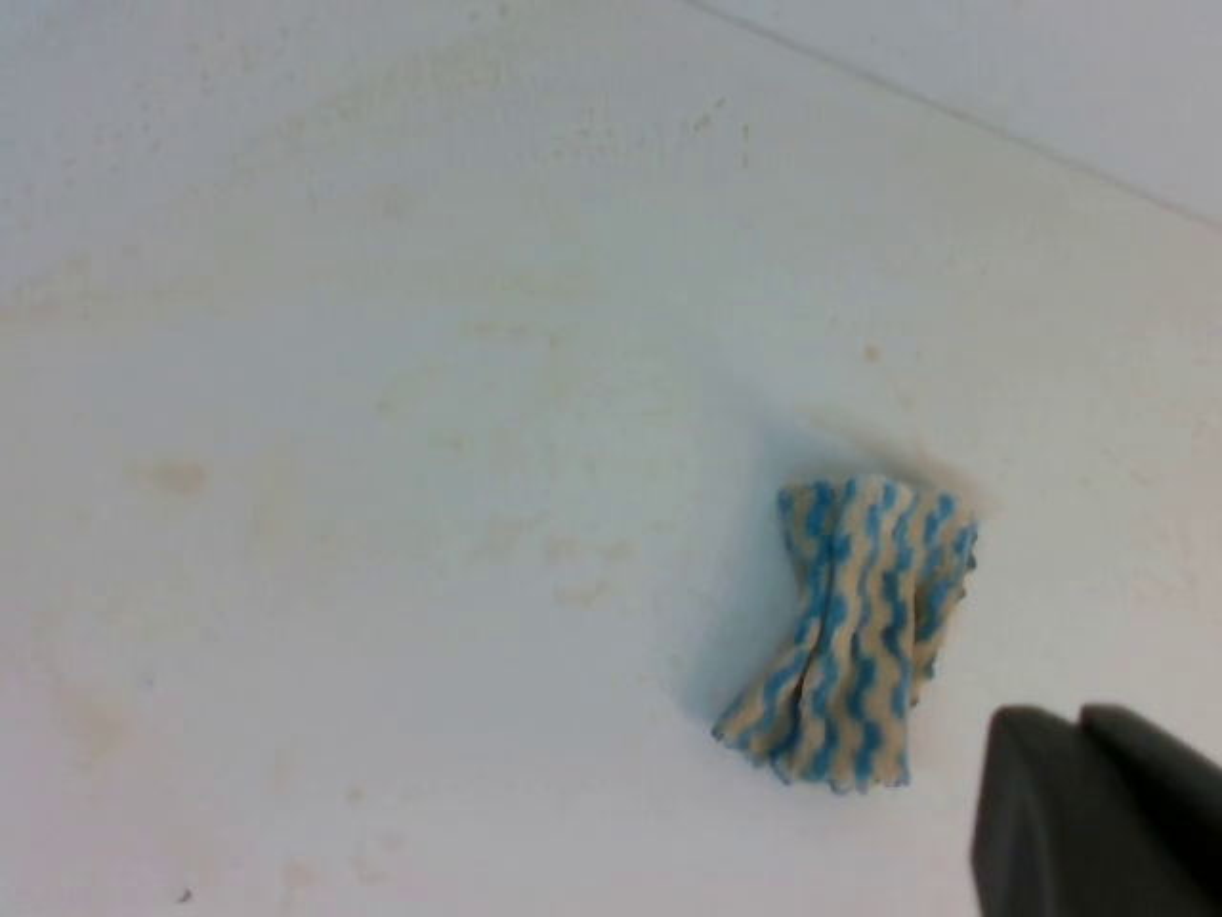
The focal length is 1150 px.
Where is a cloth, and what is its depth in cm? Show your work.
Position in the image: (881, 545)
Endpoints: (806, 780), (891, 480)
Apparent size = √((891 - 806)² + (780 - 480)²) = 312 px
Actual size ≈ 10.9 cm
Depth = focal length × actual size / apparent size = 1150 × 10.9 / 312 = 40.2 cm
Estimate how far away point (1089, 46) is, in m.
0.427
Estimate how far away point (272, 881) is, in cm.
39.7
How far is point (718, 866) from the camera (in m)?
0.404
